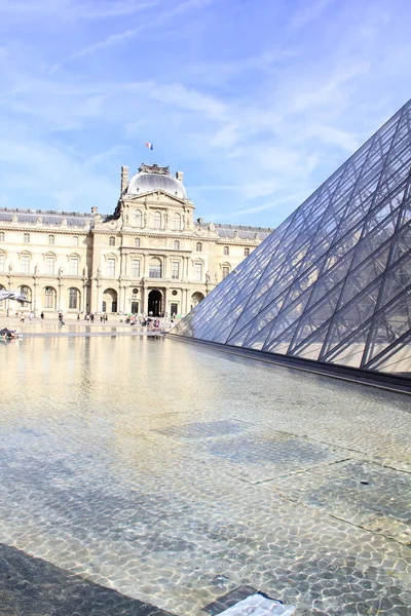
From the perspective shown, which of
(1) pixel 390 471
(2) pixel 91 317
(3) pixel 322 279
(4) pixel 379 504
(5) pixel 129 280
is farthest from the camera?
(5) pixel 129 280

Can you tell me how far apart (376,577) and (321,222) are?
14.7 metres

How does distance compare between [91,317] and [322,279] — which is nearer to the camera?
[322,279]

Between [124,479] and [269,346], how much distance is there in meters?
10.2

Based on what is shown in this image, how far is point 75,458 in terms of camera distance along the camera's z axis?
482cm

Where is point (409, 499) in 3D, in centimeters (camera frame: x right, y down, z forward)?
(156, 147, 388)

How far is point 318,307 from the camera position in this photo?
12.7 m

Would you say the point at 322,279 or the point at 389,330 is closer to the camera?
the point at 389,330

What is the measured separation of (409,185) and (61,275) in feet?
178

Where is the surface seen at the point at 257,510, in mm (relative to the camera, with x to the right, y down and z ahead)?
(374, 1462, 3652)

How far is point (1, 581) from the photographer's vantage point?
2.69 metres

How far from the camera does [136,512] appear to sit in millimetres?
3590

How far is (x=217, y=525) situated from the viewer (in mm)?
3414

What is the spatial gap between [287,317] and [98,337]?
524 inches

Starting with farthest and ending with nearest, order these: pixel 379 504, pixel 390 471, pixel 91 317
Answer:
pixel 91 317, pixel 390 471, pixel 379 504

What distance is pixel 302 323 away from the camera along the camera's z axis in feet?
42.5

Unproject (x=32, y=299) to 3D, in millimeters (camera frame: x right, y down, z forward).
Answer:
(-20962, -1057, 61375)

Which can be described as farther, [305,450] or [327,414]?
[327,414]

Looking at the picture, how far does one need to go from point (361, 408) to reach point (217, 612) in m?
5.41

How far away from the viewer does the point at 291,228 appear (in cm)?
1950

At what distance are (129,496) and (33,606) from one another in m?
1.43

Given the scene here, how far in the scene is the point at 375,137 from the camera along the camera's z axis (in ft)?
57.0

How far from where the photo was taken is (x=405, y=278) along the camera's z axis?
10.5m
